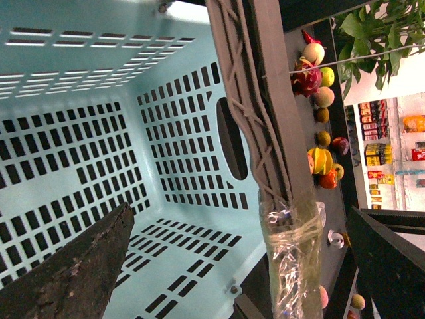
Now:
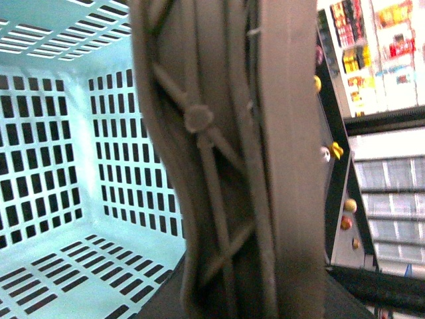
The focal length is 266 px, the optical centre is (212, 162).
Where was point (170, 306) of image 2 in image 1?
on the gripper
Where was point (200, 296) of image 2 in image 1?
on the gripper
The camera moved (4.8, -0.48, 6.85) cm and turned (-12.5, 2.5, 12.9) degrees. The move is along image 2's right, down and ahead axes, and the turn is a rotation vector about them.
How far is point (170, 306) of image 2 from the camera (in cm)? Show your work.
Match in image 1: it moves with the camera, so can't triangulate
Depth ≈ 5.7 cm
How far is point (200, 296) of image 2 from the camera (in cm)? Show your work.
Match in image 1: it moves with the camera, so can't triangulate
Depth ≈ 6.0 cm
